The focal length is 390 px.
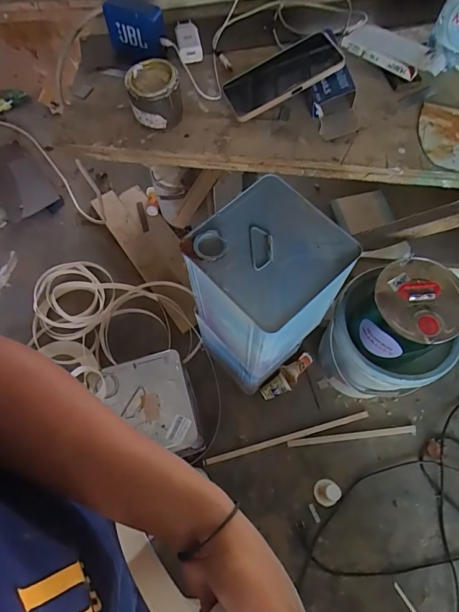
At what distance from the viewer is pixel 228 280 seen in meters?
0.665

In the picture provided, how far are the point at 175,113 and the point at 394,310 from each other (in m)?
0.553

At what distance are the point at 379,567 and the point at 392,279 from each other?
82.9cm

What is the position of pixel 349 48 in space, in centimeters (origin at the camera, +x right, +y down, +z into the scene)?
(18.9, -40.5, 61.3)

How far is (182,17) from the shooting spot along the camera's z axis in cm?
69.3

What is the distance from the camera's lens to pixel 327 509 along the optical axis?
3.740 feet

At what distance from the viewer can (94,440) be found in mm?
270

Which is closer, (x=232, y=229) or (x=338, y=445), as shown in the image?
(x=232, y=229)

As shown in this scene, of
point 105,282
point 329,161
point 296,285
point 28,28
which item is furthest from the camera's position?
point 105,282

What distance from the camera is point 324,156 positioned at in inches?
21.61

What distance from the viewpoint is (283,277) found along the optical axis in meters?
0.664

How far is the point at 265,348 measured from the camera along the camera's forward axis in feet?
2.321

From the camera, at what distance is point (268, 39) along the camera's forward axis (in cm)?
65.1

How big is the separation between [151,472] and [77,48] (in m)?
0.810

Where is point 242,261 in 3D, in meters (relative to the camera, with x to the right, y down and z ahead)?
(0.022, -0.078, 0.672)

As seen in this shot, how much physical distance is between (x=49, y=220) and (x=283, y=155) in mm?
1244

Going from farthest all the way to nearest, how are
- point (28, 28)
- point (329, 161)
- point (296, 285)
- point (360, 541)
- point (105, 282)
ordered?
point (105, 282), point (360, 541), point (28, 28), point (296, 285), point (329, 161)

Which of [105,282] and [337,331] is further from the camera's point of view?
[105,282]

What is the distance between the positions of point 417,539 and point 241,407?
0.615 metres

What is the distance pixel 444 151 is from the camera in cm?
55.1

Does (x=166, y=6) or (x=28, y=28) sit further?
(x=28, y=28)

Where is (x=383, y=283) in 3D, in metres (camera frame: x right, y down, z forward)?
(0.323, -0.047, 0.816)

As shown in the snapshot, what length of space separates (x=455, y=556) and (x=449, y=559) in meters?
0.020
